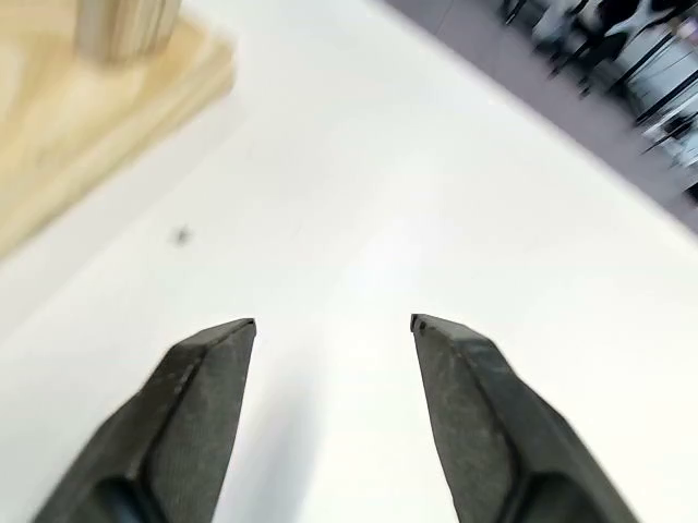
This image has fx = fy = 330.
measured depth of the point at column 448, row 459:
7.7 cm
straight-line distance the point at column 110, row 25 to the point at column 132, row 75:
2.2 cm
the point at column 132, row 75 distance to camera:
17.5 cm
camera range to the point at column 232, row 288:
15.5 cm
farther from viewpoint the point at column 506, row 396 vs the point at column 89, row 207:
The point at column 89, row 207
